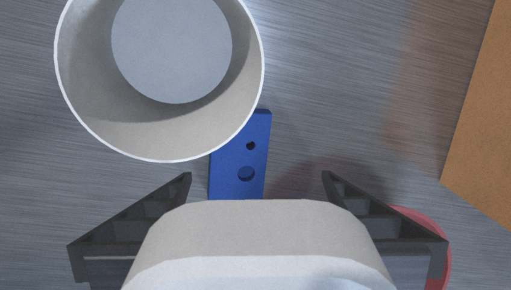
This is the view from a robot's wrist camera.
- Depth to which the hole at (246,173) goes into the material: 6 millimetres
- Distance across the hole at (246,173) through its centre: 12 millimetres
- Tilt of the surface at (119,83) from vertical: 1°
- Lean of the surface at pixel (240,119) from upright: 0°
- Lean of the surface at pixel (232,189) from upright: 90°
